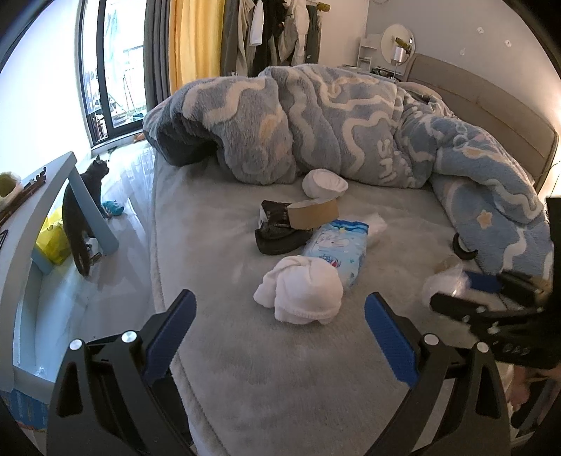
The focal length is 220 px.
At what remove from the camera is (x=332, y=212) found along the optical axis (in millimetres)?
218

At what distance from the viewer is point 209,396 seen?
123 millimetres

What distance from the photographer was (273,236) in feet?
0.735

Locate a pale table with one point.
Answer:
(42, 207)

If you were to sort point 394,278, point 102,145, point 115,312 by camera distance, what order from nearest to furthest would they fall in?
point 394,278 < point 115,312 < point 102,145

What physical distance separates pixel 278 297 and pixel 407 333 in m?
0.103

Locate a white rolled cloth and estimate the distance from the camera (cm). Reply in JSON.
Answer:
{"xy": [302, 291], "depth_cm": 15.1}

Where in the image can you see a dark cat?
(79, 210)

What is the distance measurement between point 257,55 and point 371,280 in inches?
70.30

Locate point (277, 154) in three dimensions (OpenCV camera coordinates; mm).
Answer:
(-2, -103, 275)

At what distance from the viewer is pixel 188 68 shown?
1.210 m

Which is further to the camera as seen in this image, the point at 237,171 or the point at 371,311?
the point at 237,171

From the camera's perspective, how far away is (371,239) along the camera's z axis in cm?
23.2

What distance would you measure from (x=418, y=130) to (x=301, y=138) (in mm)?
259

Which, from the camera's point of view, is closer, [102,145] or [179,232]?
[179,232]

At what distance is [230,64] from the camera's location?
4.038 feet

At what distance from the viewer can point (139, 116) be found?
162.2 cm

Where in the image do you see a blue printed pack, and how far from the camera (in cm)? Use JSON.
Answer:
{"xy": [340, 246], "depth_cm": 19.9}

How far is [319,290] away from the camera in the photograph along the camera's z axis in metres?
0.150

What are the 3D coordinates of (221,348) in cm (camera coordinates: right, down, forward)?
(-4.5, 9.1, 14.7)

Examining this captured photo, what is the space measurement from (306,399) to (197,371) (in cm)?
8.7
